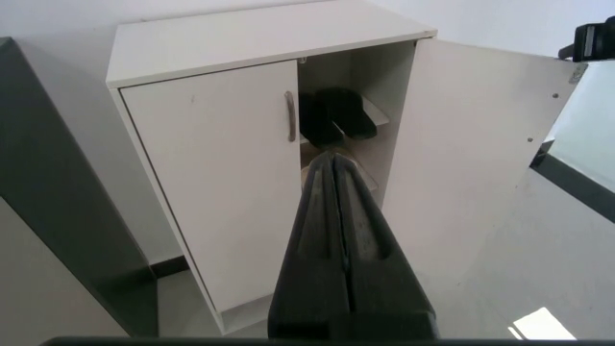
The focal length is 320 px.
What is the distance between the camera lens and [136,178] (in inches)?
26.58

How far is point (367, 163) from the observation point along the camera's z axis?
0.849 meters
